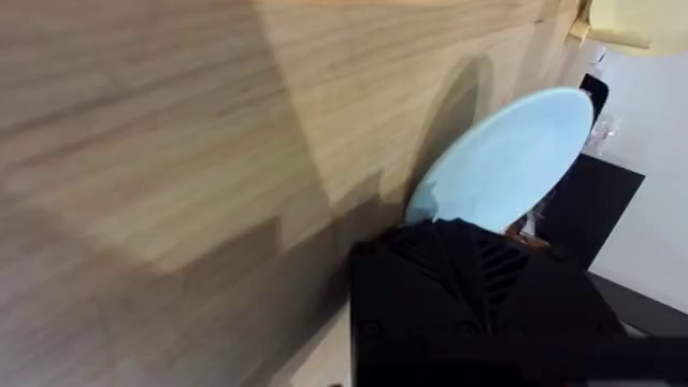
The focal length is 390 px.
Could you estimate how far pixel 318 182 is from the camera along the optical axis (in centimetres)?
11.3

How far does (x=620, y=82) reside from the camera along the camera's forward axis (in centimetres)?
160.9

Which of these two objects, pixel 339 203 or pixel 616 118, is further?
pixel 616 118

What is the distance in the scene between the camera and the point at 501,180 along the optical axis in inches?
7.85

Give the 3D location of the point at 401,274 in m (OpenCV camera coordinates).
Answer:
(0.023, 0.029, 0.149)

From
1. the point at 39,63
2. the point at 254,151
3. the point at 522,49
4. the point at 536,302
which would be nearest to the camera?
the point at 39,63

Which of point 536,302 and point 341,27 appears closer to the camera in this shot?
point 341,27

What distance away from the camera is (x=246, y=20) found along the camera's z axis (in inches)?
2.73

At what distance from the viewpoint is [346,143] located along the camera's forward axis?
117mm

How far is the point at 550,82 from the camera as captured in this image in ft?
1.44

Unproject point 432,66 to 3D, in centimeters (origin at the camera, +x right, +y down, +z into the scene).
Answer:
(3.4, -4.9, 14.7)

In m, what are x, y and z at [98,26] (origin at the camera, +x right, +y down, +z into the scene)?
(-0.032, -0.022, 0.051)

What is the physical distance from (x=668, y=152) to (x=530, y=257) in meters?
1.98

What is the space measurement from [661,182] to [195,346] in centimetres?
215.9

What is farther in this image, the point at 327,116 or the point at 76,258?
the point at 327,116

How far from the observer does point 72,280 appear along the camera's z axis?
0.204 ft

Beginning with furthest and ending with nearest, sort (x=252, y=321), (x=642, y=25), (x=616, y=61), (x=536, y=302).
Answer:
1. (x=616, y=61)
2. (x=642, y=25)
3. (x=536, y=302)
4. (x=252, y=321)

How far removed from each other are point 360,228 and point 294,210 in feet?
0.16

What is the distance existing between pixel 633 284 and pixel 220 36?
245.8 centimetres

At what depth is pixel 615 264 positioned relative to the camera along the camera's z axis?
197.5 cm

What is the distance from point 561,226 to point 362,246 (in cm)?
240.2

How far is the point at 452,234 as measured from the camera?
173 mm

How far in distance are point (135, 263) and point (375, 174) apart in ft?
0.30
